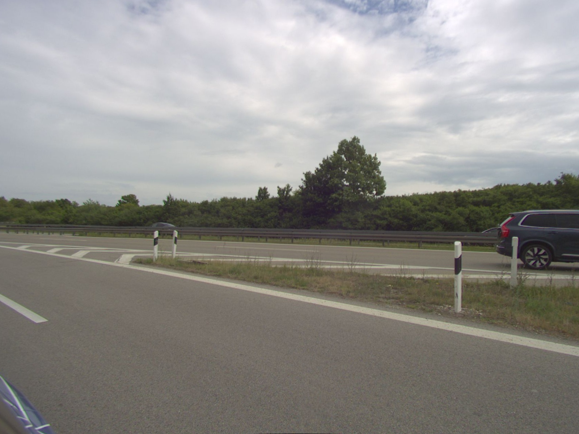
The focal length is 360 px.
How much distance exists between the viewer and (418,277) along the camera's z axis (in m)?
8.75

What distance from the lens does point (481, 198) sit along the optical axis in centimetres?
3748

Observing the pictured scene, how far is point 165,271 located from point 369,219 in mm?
33230

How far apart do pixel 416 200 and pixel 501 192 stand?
848 cm

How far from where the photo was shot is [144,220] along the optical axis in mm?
57785

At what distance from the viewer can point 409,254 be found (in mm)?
15487

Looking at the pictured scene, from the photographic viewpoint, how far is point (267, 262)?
41.1 feet

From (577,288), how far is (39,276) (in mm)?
12458

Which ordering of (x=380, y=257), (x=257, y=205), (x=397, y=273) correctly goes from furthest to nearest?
(x=257, y=205) → (x=380, y=257) → (x=397, y=273)

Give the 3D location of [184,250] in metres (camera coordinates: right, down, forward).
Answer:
(-5.12, 1.58, 17.71)

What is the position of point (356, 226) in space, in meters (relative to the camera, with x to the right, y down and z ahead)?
(7.83, 1.03, 42.08)

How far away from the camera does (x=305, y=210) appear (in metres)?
45.2

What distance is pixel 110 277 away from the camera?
932 cm

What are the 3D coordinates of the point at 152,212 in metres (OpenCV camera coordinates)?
(-21.99, -0.73, 58.92)

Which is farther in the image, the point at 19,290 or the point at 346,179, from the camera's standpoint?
the point at 346,179

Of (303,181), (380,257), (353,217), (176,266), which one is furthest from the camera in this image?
(303,181)

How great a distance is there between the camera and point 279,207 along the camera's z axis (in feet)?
161

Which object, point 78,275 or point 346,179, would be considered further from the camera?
point 346,179

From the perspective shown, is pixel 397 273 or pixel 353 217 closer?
pixel 397 273

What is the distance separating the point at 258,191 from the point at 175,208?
13233 millimetres

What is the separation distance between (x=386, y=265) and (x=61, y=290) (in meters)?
8.76

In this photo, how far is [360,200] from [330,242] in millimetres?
20951

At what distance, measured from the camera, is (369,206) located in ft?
141
